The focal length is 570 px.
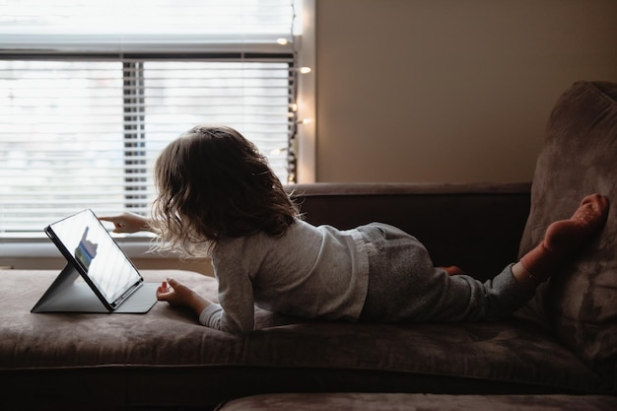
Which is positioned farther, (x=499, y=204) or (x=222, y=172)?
(x=499, y=204)

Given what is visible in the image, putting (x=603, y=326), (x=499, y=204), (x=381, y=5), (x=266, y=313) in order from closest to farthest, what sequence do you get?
(x=603, y=326) < (x=266, y=313) < (x=499, y=204) < (x=381, y=5)

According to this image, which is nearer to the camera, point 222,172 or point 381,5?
point 222,172

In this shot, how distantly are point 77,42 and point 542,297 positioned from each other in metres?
2.06

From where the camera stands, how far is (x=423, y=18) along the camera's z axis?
231 centimetres

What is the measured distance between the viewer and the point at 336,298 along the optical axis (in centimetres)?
142

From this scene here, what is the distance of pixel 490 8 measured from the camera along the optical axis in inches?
90.6

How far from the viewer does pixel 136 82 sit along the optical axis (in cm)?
244

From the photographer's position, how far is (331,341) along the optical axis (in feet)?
4.23

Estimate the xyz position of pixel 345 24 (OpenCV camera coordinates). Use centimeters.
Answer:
(15, -74, 231)

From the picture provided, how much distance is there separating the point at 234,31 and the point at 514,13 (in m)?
1.15

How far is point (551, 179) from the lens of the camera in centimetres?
157

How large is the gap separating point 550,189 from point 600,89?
0.31 metres

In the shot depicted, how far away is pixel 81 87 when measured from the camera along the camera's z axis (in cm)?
242

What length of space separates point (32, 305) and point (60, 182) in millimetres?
1089

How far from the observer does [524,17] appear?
7.56 feet

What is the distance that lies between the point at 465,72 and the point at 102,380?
181 centimetres

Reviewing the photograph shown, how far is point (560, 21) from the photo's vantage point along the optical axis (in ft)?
7.58

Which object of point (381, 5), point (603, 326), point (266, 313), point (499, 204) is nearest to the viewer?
point (603, 326)

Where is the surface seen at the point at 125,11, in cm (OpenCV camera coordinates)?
(-77, -82, 238)

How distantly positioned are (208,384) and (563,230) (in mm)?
883

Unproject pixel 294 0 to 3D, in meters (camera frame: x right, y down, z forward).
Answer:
(-0.06, -0.85, 2.35)
